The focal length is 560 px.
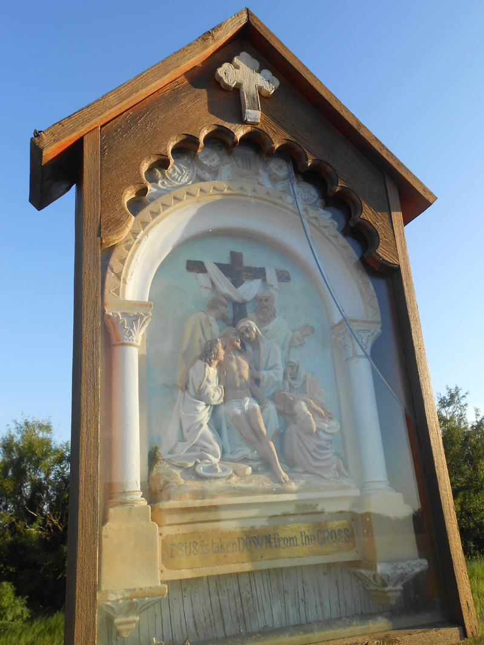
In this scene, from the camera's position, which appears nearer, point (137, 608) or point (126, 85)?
point (137, 608)

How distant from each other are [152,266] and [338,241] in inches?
62.8

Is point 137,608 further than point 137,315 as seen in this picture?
No

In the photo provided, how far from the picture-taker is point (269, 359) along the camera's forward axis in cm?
427

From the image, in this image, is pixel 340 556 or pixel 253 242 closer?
pixel 340 556

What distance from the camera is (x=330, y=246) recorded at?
4676mm

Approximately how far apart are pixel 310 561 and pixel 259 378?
1.29 m

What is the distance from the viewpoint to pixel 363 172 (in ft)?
15.9

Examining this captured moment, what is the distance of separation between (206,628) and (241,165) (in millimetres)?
3424

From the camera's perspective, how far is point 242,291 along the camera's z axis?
14.5 ft

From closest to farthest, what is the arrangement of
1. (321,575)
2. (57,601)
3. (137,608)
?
(137,608)
(321,575)
(57,601)

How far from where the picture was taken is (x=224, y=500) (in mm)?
3580

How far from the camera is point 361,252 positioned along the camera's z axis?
187 inches

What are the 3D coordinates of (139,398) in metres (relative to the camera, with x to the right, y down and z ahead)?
(-0.68, 0.51, 3.75)

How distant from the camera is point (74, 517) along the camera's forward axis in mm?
3160

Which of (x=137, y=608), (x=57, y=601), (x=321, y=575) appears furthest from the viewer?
(x=57, y=601)

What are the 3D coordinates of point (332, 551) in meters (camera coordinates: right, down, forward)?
(0.60, 1.53, 3.75)

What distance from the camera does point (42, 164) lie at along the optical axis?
12.8 ft

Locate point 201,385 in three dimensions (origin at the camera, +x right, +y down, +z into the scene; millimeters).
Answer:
(-286, 441, 3947)

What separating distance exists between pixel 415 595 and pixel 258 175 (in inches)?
133

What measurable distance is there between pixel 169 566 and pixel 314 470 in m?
1.19

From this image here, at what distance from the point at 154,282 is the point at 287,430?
4.74ft

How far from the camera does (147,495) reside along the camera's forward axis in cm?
346
